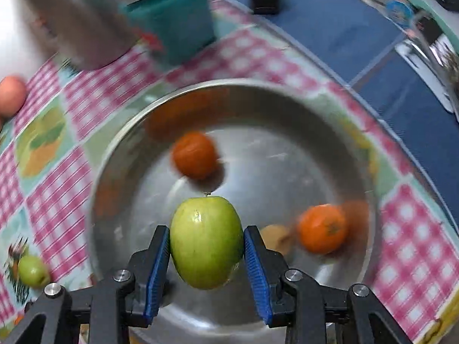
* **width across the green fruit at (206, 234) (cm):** 3.4
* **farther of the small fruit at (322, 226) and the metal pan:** metal pan
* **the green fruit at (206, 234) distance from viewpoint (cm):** 9.8
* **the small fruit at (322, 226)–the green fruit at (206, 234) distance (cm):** 9.4
